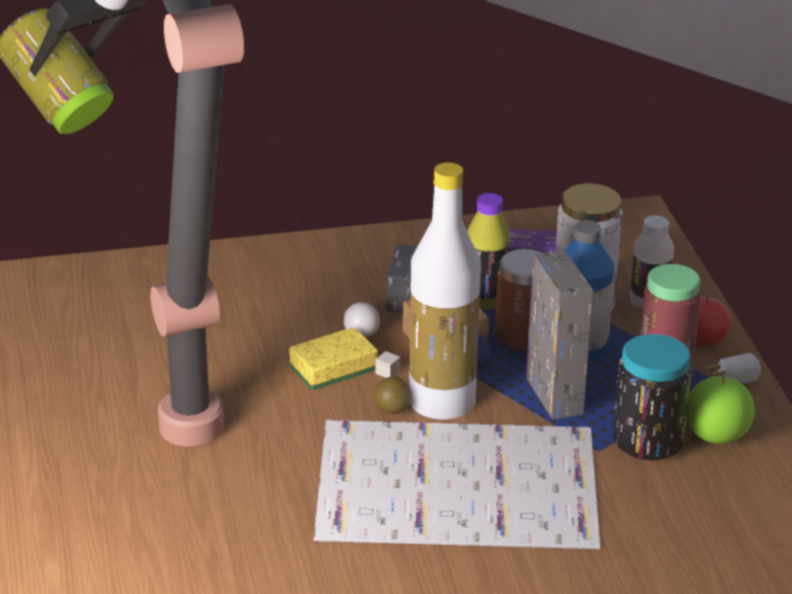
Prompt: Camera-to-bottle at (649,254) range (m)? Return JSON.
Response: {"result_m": 2.47}

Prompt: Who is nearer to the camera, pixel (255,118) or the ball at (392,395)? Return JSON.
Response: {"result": "ball at (392,395)"}

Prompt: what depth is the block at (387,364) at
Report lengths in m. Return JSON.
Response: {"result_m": 2.38}

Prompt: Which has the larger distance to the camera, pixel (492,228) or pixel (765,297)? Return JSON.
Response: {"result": "pixel (765,297)"}

